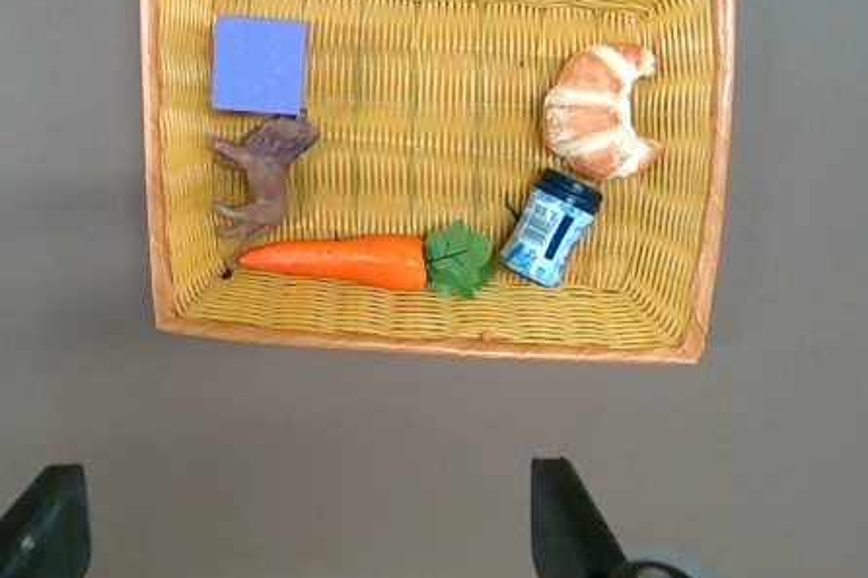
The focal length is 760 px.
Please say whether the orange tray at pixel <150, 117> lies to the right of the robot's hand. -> no
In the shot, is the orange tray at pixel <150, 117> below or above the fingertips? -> above
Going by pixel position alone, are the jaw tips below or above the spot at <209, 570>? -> above
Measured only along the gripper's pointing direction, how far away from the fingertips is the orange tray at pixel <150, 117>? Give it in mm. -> 354
